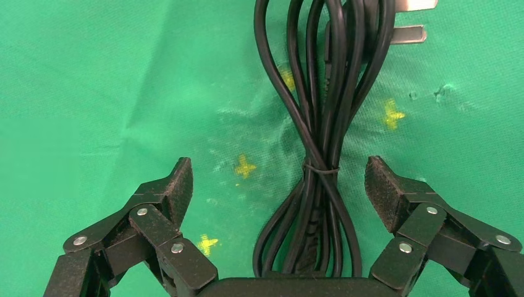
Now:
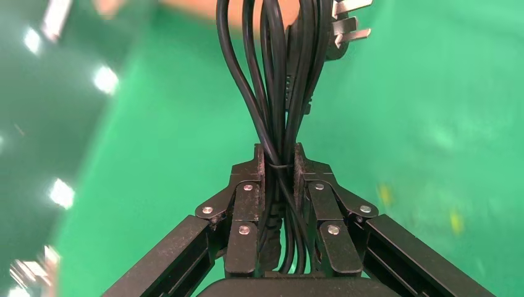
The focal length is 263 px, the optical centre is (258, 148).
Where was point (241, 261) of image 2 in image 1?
on the gripper
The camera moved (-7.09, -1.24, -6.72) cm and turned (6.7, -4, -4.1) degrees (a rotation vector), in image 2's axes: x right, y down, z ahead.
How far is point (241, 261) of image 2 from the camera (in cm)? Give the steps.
In image 1: it moves with the camera, so can't triangulate
Depth by eye ≈ 8.4 cm
